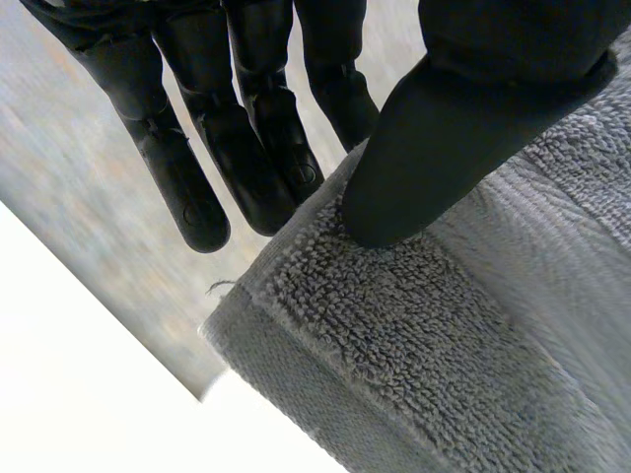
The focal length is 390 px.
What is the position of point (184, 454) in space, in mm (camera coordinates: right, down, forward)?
(-203, 332, 592)

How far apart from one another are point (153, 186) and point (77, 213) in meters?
0.131

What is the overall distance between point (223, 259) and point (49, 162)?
0.322 m

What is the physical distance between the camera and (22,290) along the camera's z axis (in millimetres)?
578

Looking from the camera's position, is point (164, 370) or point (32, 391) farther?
point (164, 370)

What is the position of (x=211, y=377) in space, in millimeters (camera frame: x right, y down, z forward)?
(-201, 265, 739)

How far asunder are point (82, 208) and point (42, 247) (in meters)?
0.089

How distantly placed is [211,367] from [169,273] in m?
0.199

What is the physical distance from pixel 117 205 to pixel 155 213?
0.202ft

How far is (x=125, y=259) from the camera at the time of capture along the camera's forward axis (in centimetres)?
67.3

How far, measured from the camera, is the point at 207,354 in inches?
28.90

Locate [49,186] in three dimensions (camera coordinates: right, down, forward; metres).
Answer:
(-0.438, -0.087, 0.630)

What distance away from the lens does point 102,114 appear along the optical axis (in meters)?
0.633

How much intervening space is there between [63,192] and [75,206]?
28mm

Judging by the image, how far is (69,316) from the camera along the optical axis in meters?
0.611

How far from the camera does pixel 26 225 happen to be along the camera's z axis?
62.9 cm

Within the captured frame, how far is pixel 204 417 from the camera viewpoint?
0.649 meters

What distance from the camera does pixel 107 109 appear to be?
635mm

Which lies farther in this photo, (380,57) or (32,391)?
(380,57)

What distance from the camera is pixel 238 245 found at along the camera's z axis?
71.3 centimetres
